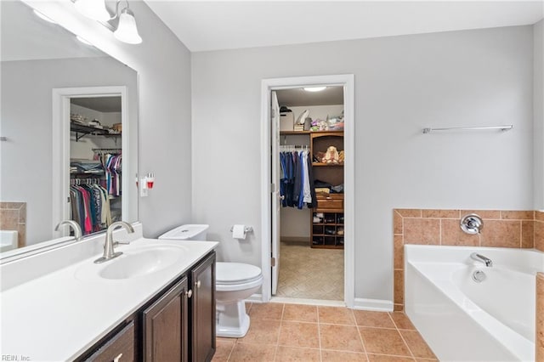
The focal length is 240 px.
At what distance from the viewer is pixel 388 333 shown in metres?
1.78

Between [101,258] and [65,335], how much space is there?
61 cm

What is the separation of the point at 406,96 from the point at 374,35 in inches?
23.1

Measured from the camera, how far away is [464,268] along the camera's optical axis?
189 cm

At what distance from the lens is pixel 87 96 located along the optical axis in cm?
122

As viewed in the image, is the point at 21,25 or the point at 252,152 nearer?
the point at 21,25

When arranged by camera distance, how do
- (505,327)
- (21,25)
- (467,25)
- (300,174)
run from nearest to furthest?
(21,25) < (505,327) < (467,25) < (300,174)

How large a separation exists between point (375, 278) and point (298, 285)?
815mm

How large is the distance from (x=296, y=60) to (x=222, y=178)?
4.17ft

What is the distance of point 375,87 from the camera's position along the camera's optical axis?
6.82ft

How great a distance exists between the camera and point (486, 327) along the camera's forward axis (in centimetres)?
116

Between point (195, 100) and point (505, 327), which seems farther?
point (195, 100)

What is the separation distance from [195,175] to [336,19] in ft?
5.83

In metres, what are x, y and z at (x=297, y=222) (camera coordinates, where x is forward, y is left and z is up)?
(4.14, -0.45, -0.71)

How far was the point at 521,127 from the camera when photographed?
76.2 inches

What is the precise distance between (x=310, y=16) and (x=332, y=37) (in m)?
0.35

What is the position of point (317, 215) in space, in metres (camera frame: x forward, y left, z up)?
(3.87, -0.73, -0.55)

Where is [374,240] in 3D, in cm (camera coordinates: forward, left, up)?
(210, -90, -52)

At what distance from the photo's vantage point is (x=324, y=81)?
2111 mm

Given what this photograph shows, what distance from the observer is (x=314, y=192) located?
3.71 metres

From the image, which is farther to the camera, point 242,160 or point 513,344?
point 242,160

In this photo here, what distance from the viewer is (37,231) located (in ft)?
3.34

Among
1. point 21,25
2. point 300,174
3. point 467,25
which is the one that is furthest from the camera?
point 300,174
